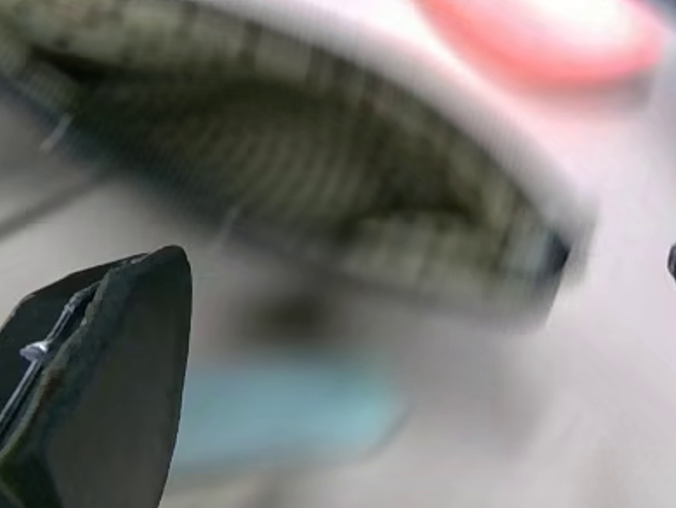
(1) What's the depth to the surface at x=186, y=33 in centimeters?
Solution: 14.3 centimetres
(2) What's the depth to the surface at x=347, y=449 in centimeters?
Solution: 17.8 centimetres
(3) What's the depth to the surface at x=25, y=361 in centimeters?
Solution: 6.6 centimetres
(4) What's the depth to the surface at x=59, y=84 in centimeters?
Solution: 17.2 centimetres
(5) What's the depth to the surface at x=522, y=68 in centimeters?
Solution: 34.0 centimetres
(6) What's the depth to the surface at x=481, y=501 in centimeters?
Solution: 17.7 centimetres
